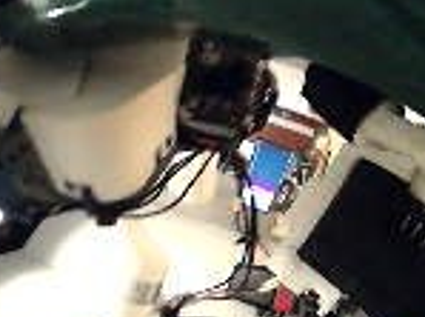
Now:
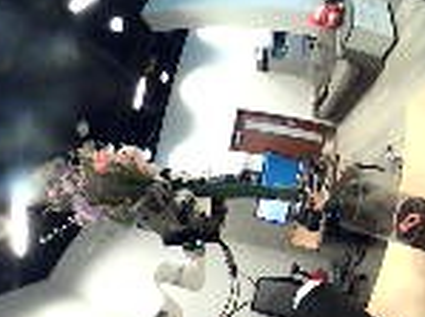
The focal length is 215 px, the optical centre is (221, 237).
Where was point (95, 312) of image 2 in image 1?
[69, 287]
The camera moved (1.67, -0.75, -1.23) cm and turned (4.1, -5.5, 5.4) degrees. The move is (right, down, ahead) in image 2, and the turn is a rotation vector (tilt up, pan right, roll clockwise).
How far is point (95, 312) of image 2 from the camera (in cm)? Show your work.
Same point in image 1: (69, 287)
Lens distortion: too large to triangulate
Depth by eye ~ 198.1 cm
